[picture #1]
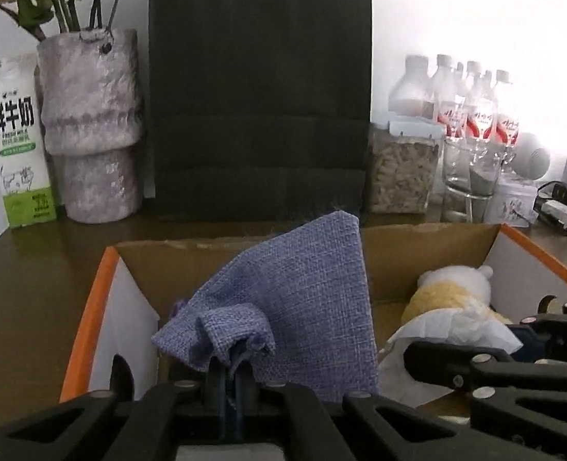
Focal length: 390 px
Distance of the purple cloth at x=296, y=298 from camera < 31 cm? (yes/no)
Yes.
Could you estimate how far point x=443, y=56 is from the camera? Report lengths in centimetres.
Approximately 49.6 cm.
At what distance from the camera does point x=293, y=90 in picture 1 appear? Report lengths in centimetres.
Approximately 41.7 cm.
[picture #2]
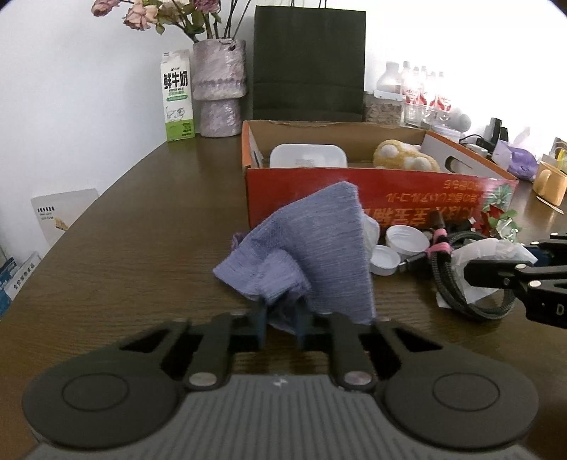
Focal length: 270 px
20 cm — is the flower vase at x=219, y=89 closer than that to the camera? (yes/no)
No.
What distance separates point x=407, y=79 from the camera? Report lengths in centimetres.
Approximately 56.9 cm.
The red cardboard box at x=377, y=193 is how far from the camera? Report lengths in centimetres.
Approximately 21.1 cm.
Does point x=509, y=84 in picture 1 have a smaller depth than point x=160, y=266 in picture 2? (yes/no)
No.
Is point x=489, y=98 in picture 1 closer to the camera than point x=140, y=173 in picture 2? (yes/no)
No.
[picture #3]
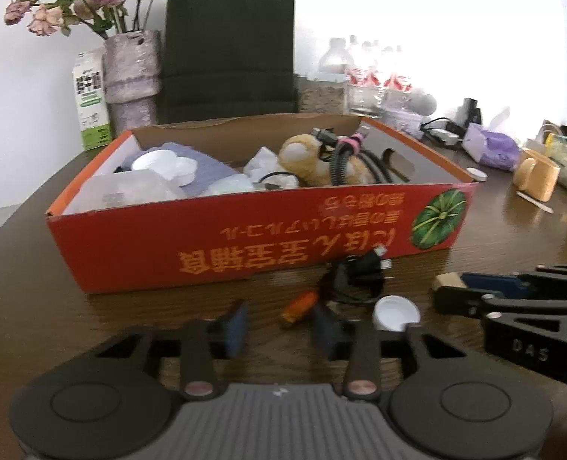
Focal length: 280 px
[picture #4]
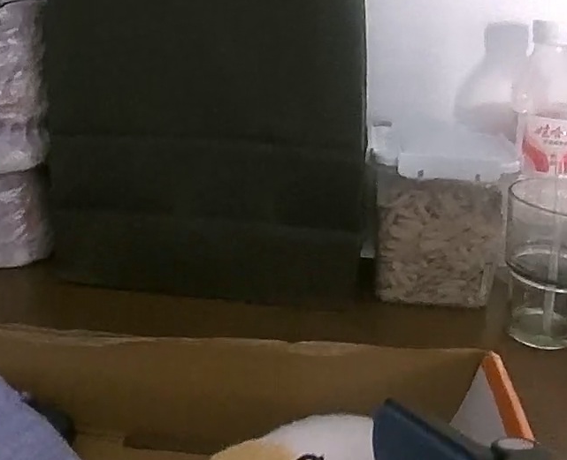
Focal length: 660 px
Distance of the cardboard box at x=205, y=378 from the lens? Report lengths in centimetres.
Approximately 33.2 cm.
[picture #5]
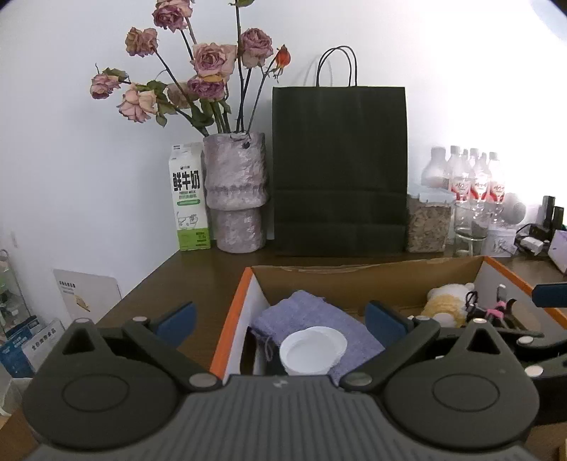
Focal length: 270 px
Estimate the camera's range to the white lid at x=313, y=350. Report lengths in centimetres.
Approximately 18.7 cm.
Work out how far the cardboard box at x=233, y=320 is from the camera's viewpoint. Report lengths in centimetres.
Approximately 21.3 cm.
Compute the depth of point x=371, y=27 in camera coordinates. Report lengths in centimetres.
Approximately 44.1 cm.
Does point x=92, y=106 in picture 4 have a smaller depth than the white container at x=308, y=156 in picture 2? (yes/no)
No.
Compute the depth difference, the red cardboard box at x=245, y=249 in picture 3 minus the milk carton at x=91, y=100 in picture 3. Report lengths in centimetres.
Approximately -27.5 cm.
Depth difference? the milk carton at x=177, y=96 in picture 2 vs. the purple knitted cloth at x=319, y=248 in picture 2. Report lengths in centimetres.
Approximately 38.4 cm.
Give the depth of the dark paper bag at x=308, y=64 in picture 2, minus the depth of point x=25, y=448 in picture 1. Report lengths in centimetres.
44.2 cm.
